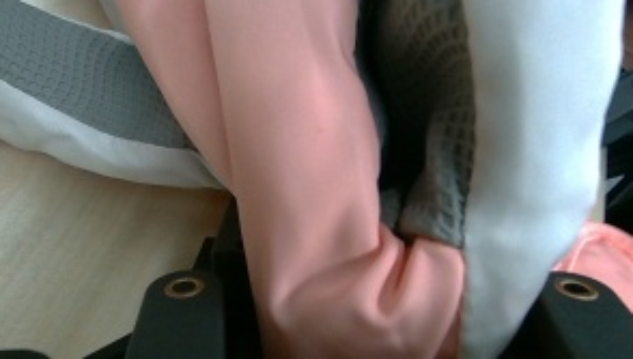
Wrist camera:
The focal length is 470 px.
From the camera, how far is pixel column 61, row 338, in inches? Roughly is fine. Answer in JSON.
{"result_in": 4}
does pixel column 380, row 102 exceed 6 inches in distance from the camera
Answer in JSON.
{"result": false}
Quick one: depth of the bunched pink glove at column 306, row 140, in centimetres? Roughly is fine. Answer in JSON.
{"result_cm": 7}
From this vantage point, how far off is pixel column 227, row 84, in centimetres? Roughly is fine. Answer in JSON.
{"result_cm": 7}
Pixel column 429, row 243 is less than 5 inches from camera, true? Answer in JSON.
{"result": true}
